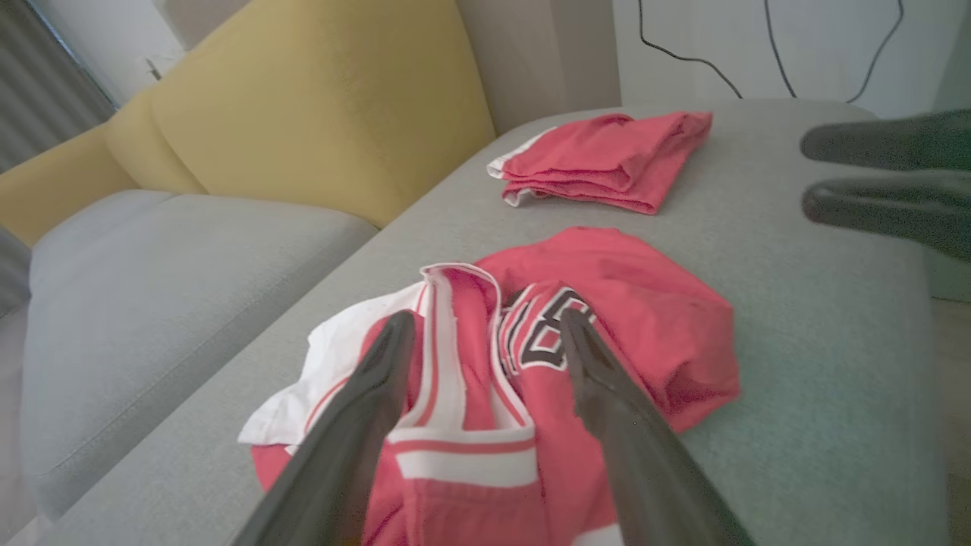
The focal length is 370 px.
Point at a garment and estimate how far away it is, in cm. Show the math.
Position in the image: (608, 160)
Opposite edges: (487, 167), (684, 162)
Size in pixels = sqrt((684 - 487)**2 + (167 - 162)**2) = 197 px
True size ~ 18.3 cm
Depth = focal length * true size / size in pixels = 370 * 18.3 / 197 = 34.4 cm
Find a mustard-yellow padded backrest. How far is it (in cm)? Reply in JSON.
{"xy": [322, 111], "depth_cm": 57.3}
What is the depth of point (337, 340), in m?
0.265
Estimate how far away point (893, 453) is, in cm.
16.9
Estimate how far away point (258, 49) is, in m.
0.582
